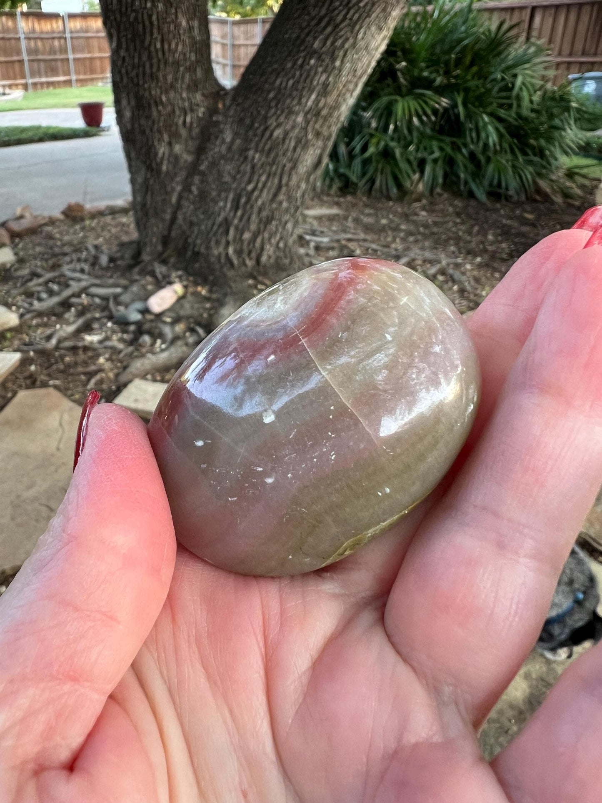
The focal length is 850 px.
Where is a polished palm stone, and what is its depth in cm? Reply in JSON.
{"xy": [315, 418], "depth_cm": 12.1}
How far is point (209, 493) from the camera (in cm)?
12.4
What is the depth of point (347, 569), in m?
0.136
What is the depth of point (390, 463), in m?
0.122
